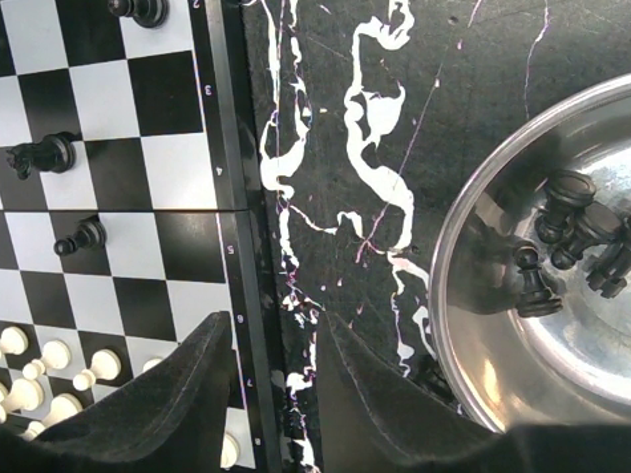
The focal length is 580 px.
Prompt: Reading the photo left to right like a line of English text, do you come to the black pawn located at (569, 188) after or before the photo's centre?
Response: after

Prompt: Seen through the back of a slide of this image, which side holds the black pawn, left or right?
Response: left

